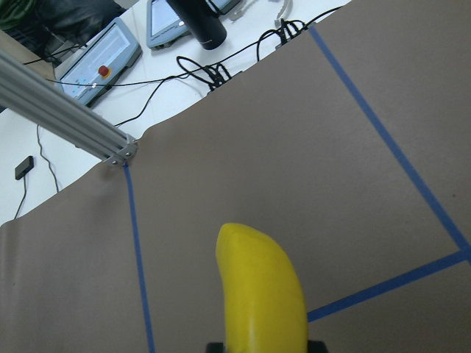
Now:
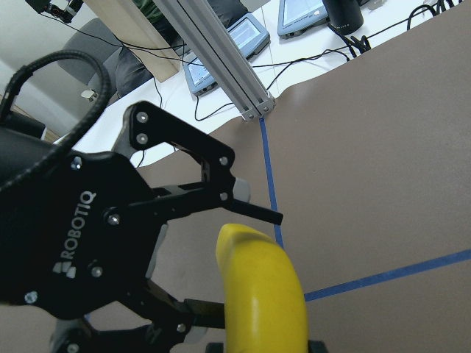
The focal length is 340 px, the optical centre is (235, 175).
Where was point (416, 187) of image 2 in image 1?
hidden
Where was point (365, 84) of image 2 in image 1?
[217, 127]
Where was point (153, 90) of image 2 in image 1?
hidden
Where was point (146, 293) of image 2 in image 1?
out of view
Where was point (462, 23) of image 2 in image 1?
[297, 61]
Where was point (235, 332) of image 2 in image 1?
moved
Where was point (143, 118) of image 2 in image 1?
out of view
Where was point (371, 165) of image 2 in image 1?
[222, 223]
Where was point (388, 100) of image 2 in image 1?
[236, 148]
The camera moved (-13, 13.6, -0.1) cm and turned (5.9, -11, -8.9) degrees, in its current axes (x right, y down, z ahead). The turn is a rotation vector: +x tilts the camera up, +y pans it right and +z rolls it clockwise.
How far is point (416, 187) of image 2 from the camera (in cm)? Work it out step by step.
Same point in image 1: hidden, so can't triangulate
Estimated depth ≈ 41.8 cm
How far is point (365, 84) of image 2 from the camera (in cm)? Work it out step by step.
Same point in image 1: (217, 127)
Lens distortion: small
With the camera's turn undone = (217, 127) rotated by (-5.9, 11, 8.9) degrees = (287, 165)
Disparity in y = 165 − 84 = 81 px
Pixels from centre = 165 − 175 = -10 px
Depth = (focal length × move down − pixels from centre × move ahead) ÷ disparity = (340 × 13.6 − (-10) × (-0.1)) ÷ 81 = (4624 − 1) ÷ 81 = 4623 ÷ 81 = 57.1 cm
